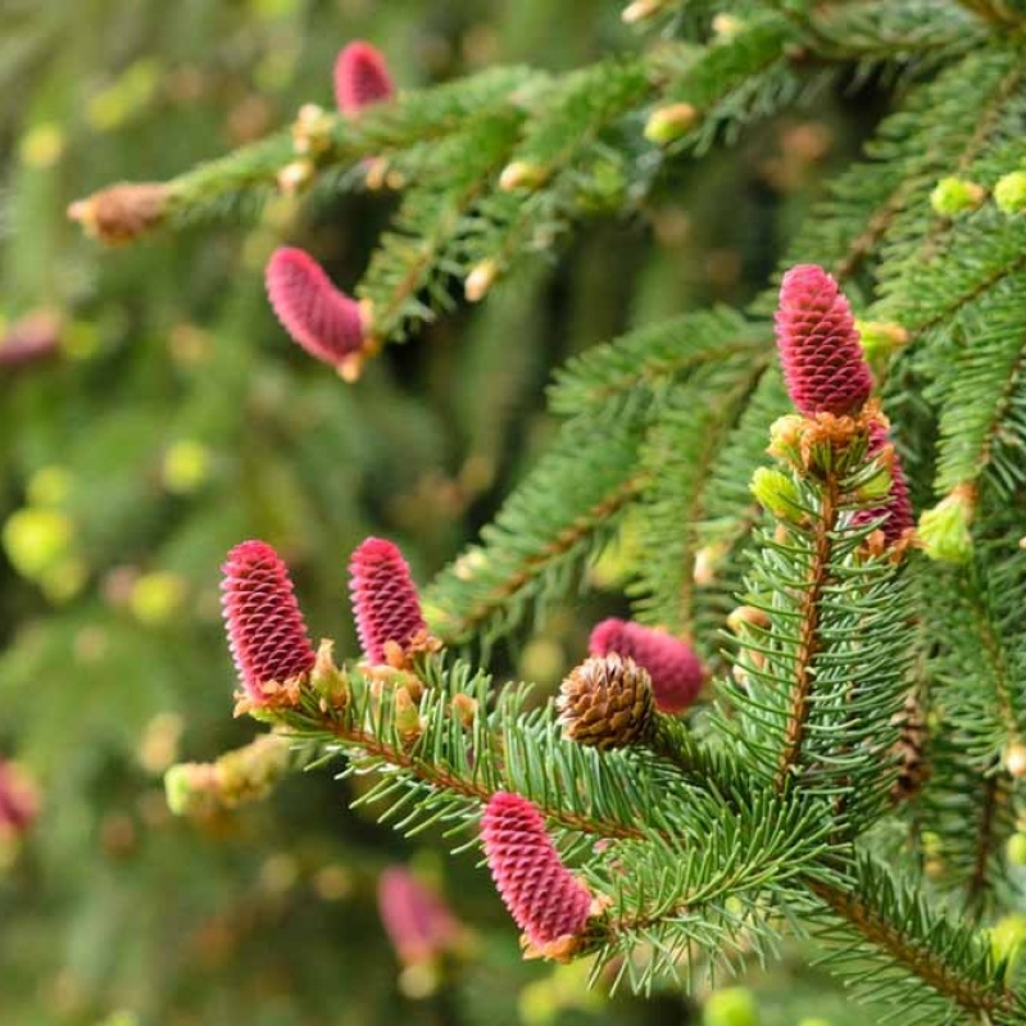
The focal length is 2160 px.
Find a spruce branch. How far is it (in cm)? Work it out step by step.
Pixel: (821, 650)
Endpoints: (832, 450), (836, 812)
Span in pixels = √((836 − 832)² + (812 − 450)²) = 362 px
Physical span ≈ 9.5 cm
Distance from the camera = focal length × physical span / span in pixels = 2160 × 9.5 / 362 = 56.7 cm
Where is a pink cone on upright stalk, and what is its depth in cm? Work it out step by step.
Pixel: (263, 621)
Endpoints: (248, 541), (272, 697)
Span in pixels = √((272 − 248)² + (697 − 541)²) = 158 px
Physical span ≈ 4.0 cm
Distance from the camera = focal length × physical span / span in pixels = 2160 × 4.0 / 158 = 54.7 cm
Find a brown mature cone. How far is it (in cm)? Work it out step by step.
Pixel: (607, 703)
Endpoints: (561, 721), (650, 685)
Span in pixels = √((650 − 561)² + (721 − 685)²) = 96 px
Physical span ≈ 2.5 cm
Distance from the camera = focal length × physical span / span in pixels = 2160 × 2.5 / 96 = 56.2 cm
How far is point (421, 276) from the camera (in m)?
0.81
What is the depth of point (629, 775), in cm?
59.0
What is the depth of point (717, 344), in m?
0.80
